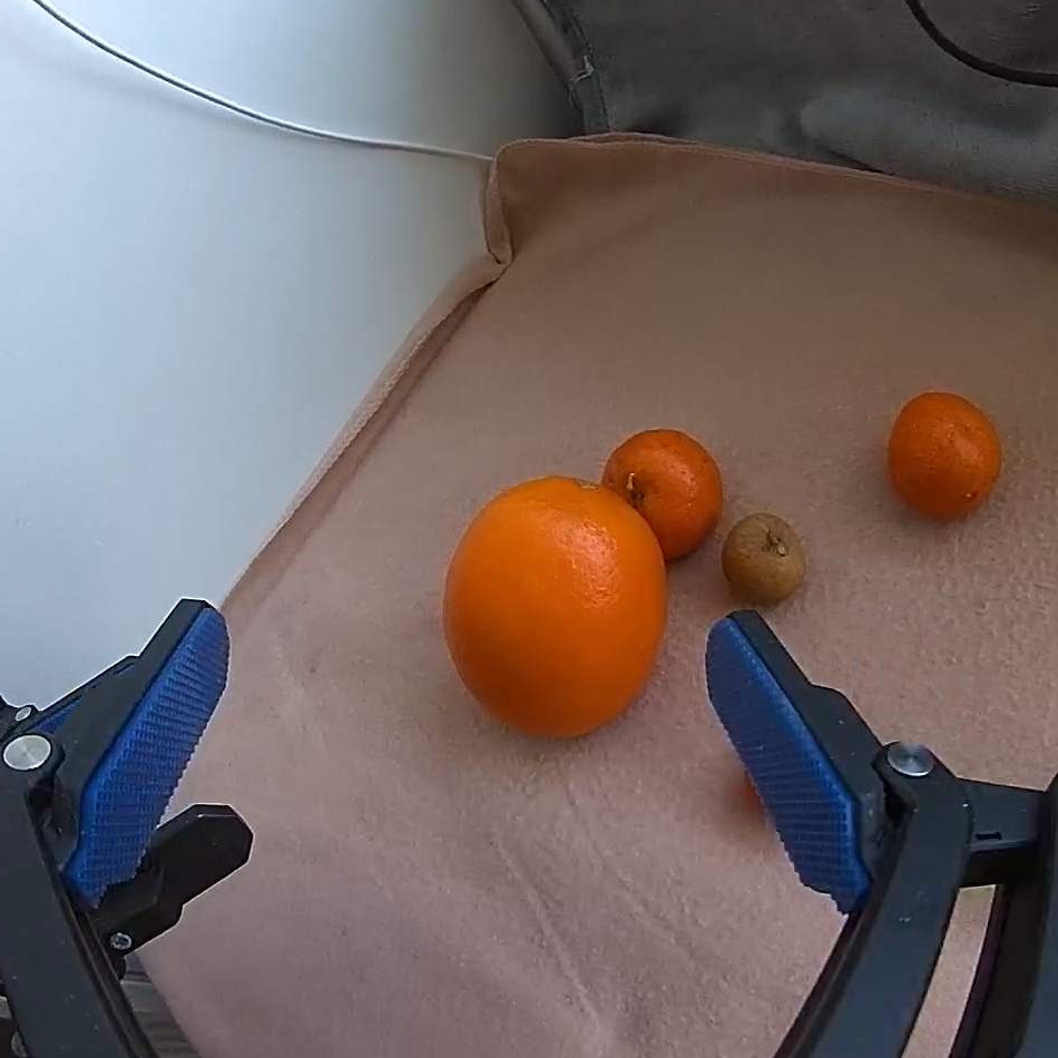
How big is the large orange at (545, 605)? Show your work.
Actual size ≈ 6.1 cm
Edge pixels: (446, 582), (663, 632)
Apparent size = √((663 - 446)² + (632 - 582)²) = 223 px
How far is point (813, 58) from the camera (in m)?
0.22
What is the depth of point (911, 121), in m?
0.20
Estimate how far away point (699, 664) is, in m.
0.19
